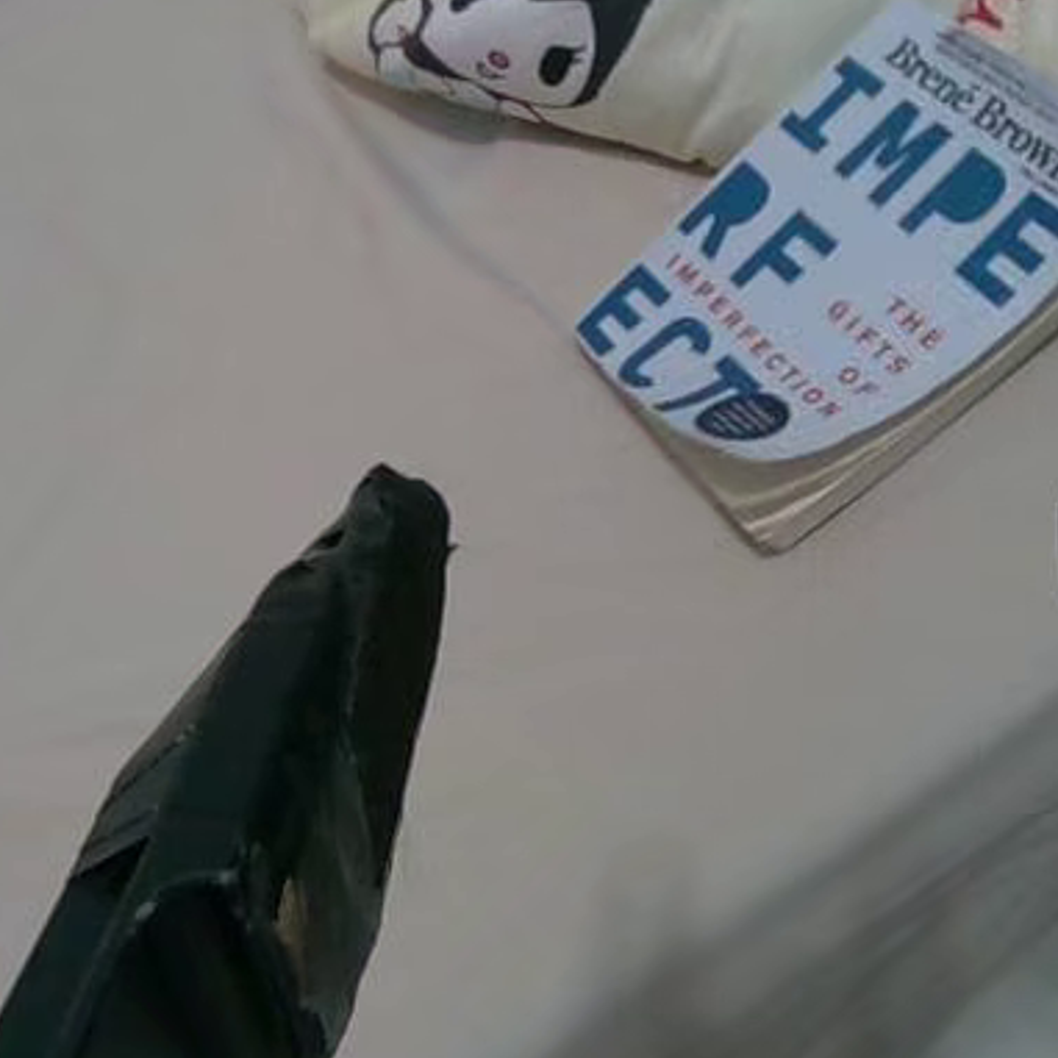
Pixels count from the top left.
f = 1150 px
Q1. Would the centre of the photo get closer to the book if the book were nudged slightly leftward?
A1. Yes.

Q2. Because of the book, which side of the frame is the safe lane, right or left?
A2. Left.

